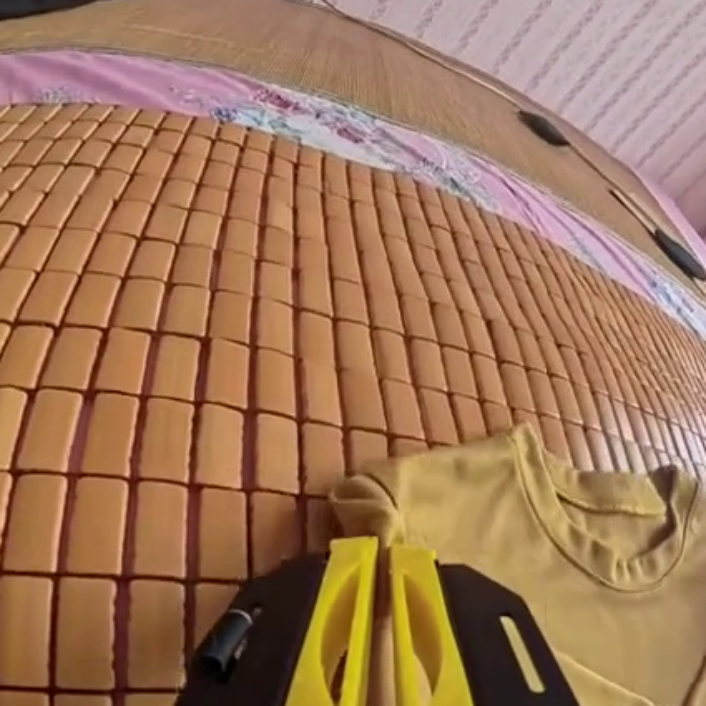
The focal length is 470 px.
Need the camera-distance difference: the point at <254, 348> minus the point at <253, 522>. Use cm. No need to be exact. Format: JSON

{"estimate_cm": 7}

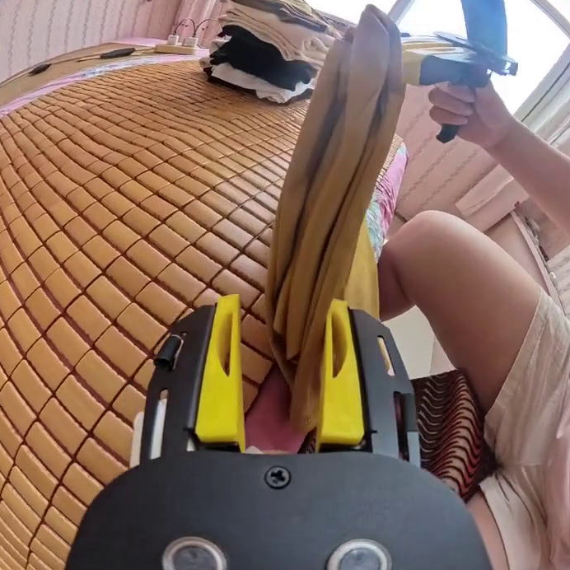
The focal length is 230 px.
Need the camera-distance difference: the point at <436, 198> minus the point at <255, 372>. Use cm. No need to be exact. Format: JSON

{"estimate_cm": 115}

